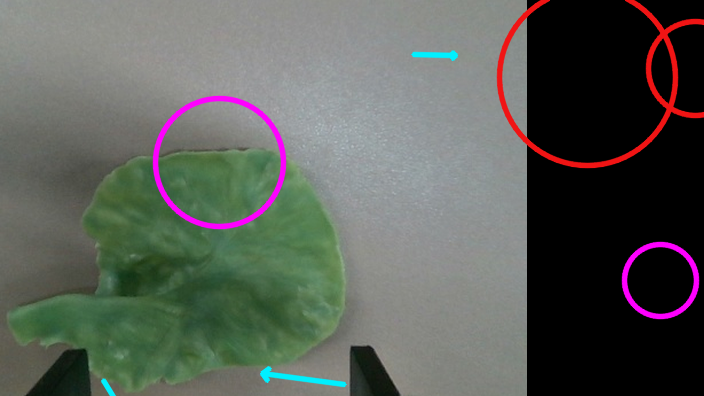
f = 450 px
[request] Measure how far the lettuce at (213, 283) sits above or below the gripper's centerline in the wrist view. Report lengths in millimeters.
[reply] Up: 16 millimetres
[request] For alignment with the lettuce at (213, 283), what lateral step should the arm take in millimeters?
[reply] Left: 5 millimetres
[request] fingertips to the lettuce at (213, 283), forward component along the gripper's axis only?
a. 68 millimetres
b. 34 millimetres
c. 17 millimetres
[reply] b. 34 millimetres
